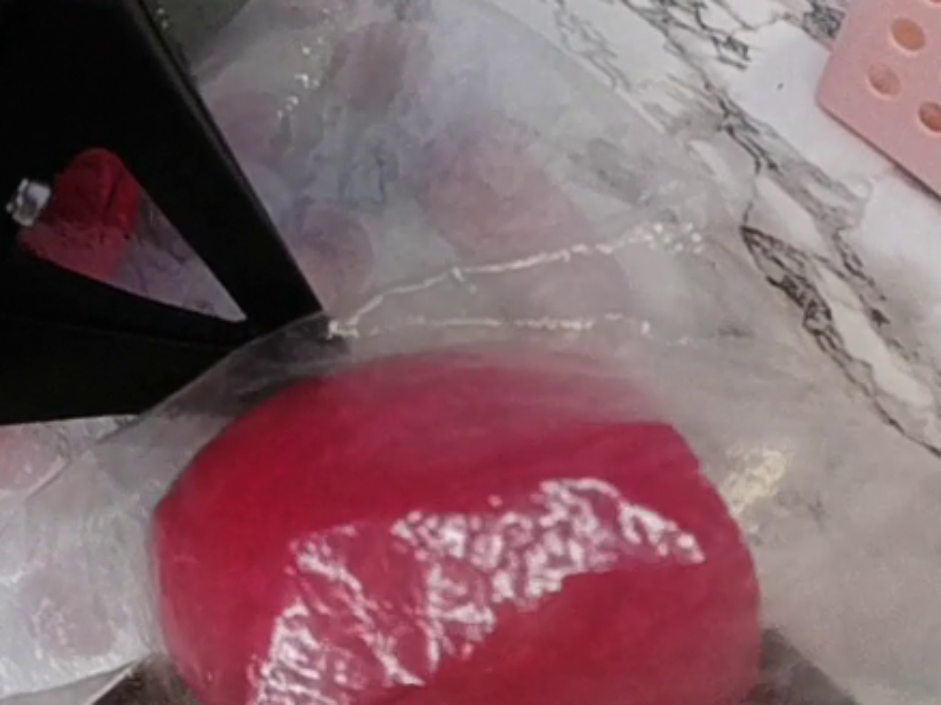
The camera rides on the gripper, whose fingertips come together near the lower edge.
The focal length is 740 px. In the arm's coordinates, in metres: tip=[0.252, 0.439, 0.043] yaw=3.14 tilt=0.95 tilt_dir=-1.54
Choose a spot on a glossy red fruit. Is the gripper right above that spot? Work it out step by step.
Glossy red fruit: at (462, 598)
Spot straight below the gripper: (467, 687)
Error right in the image ≈ 0.000 m
Error up in the image ≈ 0.010 m
Image right, in the arm's axes = (cos(yaw), sin(yaw)) = (cos(3.14), sin(3.14)) = (-1.000, 0.002)
Image up, in the arm's axes = (-sin(yaw), cos(yaw)) = (-0.002, -1.000)
Move = error right × image right + error up × image up = 0.000 × (-1.000, 0.002) + 0.010 × (-0.002, -1.000) = (0.000, -0.010) m
New position = tip + move = (0.252, 0.439) + (0.000, -0.010) = (0.252, 0.429) m
Length of the move = √(0.000² + (-0.010)²) = 0.010 m
Lined up (within 0.02 m)? 0.010 < 0.02, so yes
